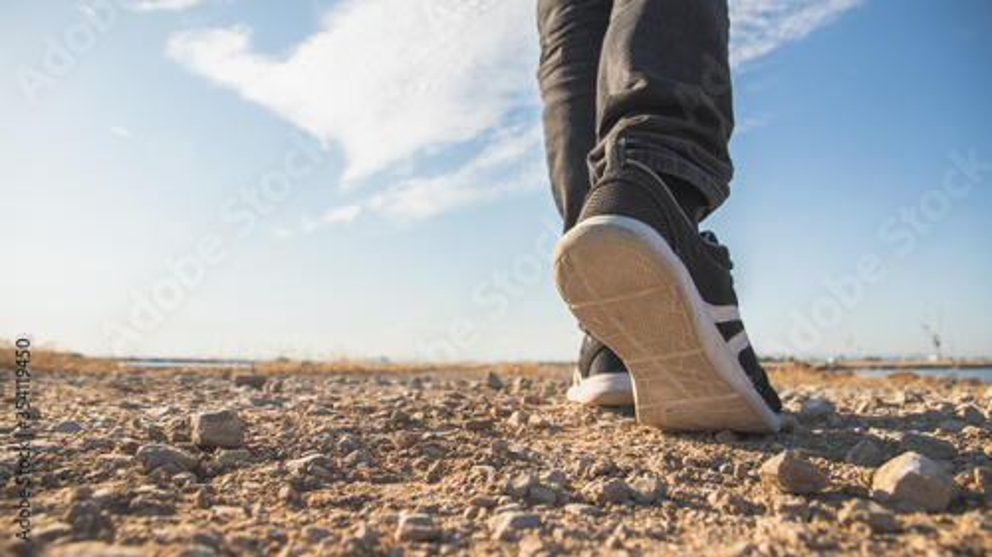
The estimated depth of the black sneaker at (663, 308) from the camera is 47.2 cm.
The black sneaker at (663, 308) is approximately 11.0 cm in width.
